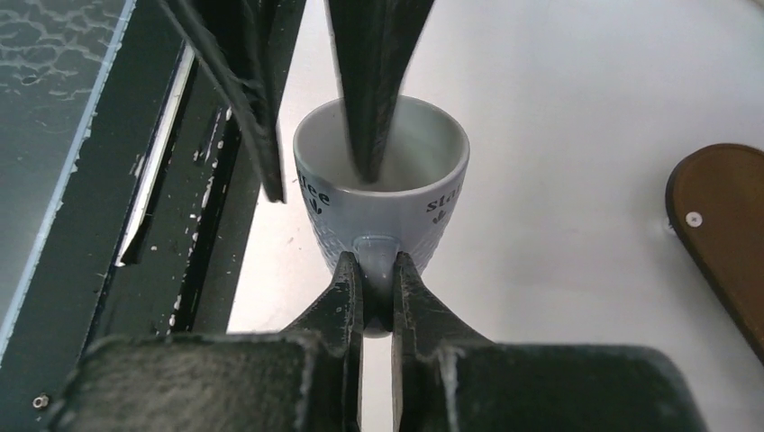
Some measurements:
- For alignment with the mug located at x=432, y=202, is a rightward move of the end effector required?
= Yes.
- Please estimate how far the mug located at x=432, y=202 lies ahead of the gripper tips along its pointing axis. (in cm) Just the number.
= 1.0
